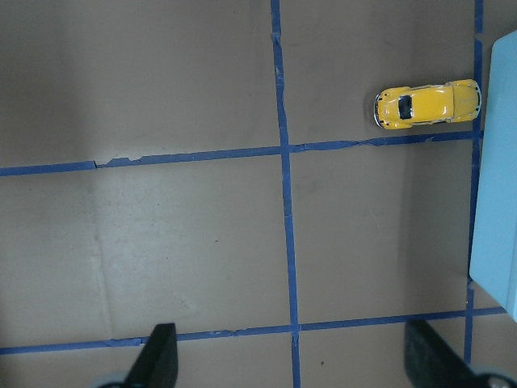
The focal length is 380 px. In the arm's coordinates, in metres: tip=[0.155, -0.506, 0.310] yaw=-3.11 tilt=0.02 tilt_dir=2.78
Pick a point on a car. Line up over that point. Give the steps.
Car: at (405, 107)
Spot straight below the gripper: (264, 210)
Gap right in the picture: about 0.160 m
Gap up in the picture: about 0.119 m
Picture right, in the arm's axes = (cos(yaw), sin(yaw)) = (cos(-3.11), sin(-3.11)) = (-1.000, -0.032)
Picture up, in the arm's axes = (-sin(yaw), cos(yaw)) = (0.032, -1.000)
Move = gap right * picture right + gap up * picture up = 0.160 * (-1.000, -0.032) + 0.119 * (0.032, -1.000) = (-0.156, -0.124) m
Goal = tip + move = (0.155, -0.506) + (-0.156, -0.124) = (-0.001, -0.630) m
Distance to move = sqrt((-0.156)^2 + (-0.124)^2) = 0.199 m
Lined up before moving (within 0.02 m)? 0.199 >= 0.02, so no
